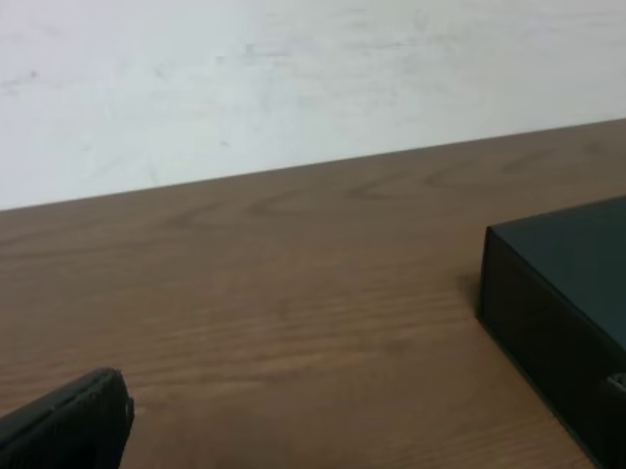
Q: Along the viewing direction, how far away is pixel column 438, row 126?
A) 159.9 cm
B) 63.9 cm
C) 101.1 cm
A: B) 63.9 cm
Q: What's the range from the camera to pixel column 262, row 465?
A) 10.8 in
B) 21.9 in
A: A) 10.8 in
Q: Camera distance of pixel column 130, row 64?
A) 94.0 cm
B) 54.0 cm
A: B) 54.0 cm
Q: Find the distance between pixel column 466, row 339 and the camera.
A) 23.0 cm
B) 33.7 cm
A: B) 33.7 cm
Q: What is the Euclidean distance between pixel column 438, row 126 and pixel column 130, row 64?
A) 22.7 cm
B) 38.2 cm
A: B) 38.2 cm
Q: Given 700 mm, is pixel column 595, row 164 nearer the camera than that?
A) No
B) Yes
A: B) Yes
